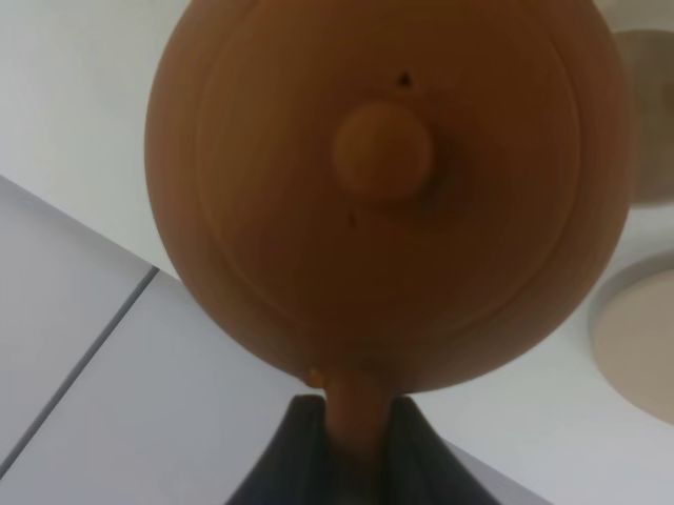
In the depth comparison of the surface at <609, 445> and the surface at <639, 245>, the closer one is the surface at <639, 245>.
Of the surface at <92, 61> and the surface at <255, 367>, the more remote from the camera is the surface at <255, 367>.
In this image, the depth of the surface at <94, 364> is roughly 31.7 centimetres.
The distance from the camera to the surface at <33, 457> comes out to 29.6 centimetres.
The distance of the surface at <50, 372> from the surface at <92, 61> is about 15.4 centimetres.
Along the camera's viewing axis, the surface at <50, 372> is 30.9 centimetres out.
